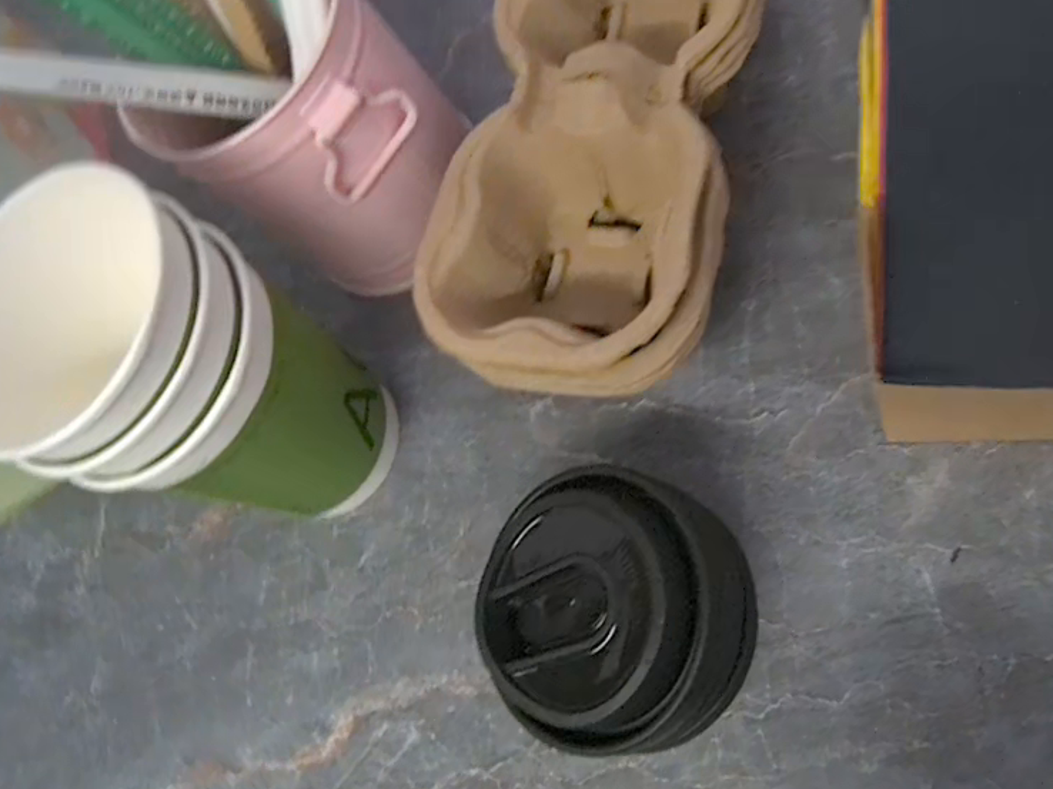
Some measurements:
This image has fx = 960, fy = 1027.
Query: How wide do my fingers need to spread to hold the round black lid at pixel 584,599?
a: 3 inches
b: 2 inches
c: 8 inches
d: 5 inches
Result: a: 3 inches
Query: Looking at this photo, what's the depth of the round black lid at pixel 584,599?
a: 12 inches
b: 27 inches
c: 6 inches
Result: a: 12 inches
